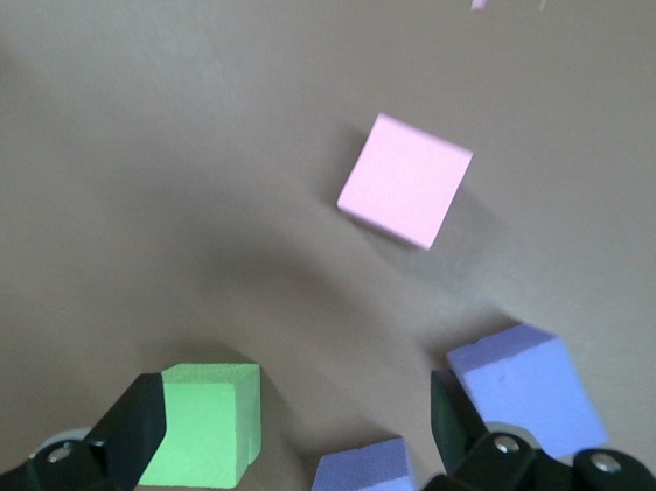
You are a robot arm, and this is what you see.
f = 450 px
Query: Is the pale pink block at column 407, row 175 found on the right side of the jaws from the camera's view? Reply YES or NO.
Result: YES
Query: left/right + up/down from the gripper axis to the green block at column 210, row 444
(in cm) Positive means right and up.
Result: -5.7, -8.6
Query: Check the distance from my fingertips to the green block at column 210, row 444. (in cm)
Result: 13.6
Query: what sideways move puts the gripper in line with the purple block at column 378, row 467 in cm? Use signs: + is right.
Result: 4.2
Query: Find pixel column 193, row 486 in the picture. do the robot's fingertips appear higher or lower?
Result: higher
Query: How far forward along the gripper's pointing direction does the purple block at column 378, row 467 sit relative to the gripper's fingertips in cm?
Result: 9.3
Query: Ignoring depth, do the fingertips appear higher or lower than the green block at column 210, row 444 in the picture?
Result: higher
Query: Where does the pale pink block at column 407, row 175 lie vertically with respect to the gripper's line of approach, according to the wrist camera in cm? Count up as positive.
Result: 7.0
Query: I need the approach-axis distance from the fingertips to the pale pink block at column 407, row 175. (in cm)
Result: 10.7
